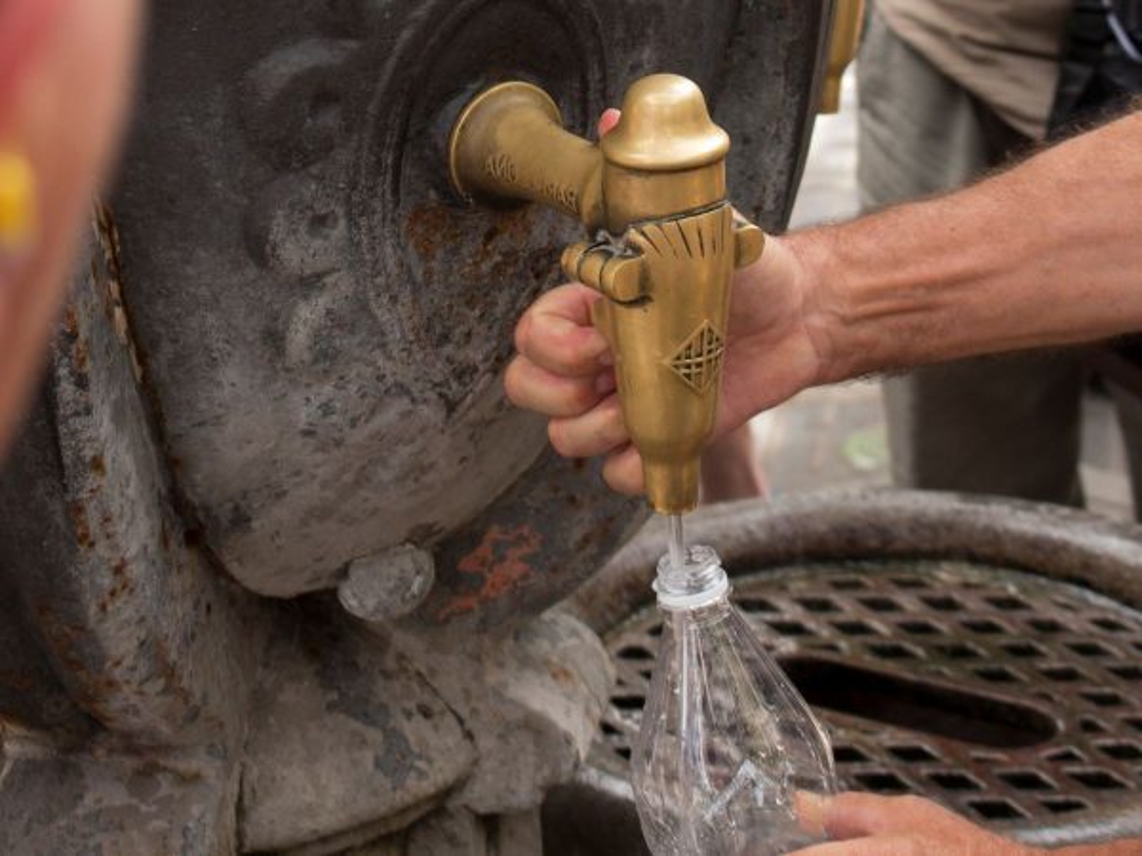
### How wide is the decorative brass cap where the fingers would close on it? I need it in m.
0.05

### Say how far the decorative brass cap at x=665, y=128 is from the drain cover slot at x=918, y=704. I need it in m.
0.71

